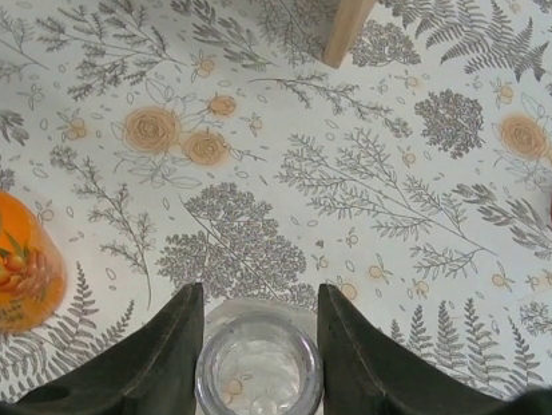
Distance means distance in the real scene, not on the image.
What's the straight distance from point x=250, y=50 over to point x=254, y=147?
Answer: about 3.5in
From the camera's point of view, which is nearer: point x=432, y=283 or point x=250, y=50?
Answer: point x=432, y=283
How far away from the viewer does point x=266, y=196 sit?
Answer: about 14.4in
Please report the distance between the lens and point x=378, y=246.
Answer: about 14.2in
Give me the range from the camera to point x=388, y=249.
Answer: about 14.2in
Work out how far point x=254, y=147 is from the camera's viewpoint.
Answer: about 15.0in
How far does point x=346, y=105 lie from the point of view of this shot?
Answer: about 16.1in
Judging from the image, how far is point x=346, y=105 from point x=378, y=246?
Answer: about 4.6in
